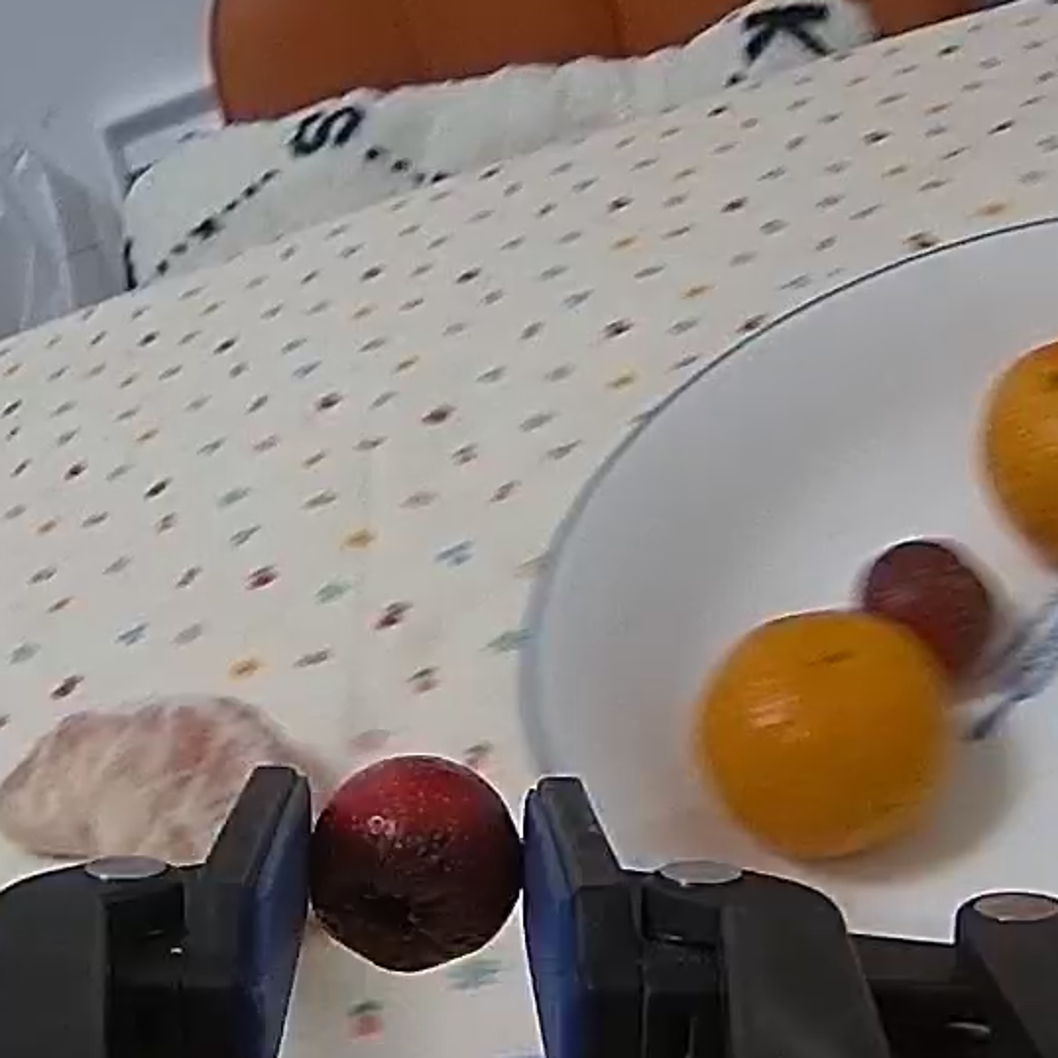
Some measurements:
Q: If this photo were mirrored horizontally, would the dark red fruit at pixel 410,864 appear to the left or right of the small orange at pixel 826,714?
A: right
Q: If a photographer sorted just the small orange at pixel 826,714 and the dark red fruit at pixel 410,864 into near and far layers, would the dark red fruit at pixel 410,864 go in the foreground or the background?
A: the foreground
Q: Once the photo is flipped top to bottom, which side of the frame holds the small orange at pixel 826,714, right or left?
A: right
